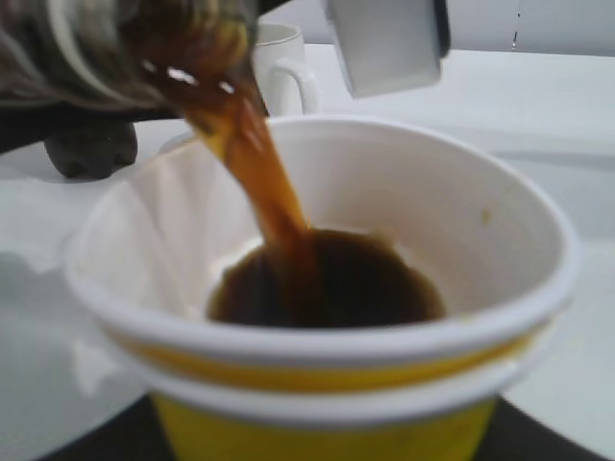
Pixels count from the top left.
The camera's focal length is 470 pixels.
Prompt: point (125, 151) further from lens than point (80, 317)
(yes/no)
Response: yes

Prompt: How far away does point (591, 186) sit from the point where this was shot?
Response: 11.4 inches

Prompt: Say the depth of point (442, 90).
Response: 17.6 inches

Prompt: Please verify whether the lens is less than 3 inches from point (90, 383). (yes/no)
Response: no

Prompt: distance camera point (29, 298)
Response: 8.8 inches

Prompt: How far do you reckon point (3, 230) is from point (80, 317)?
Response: 3.9 inches

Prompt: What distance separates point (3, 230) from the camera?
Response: 10.7 inches

